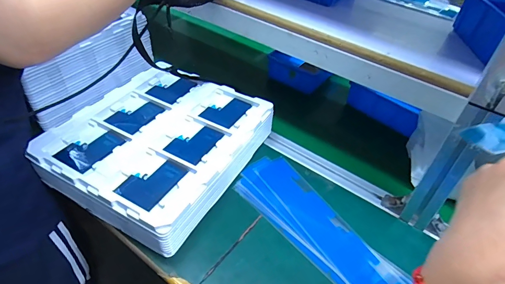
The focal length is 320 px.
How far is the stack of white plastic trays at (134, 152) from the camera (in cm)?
57.8
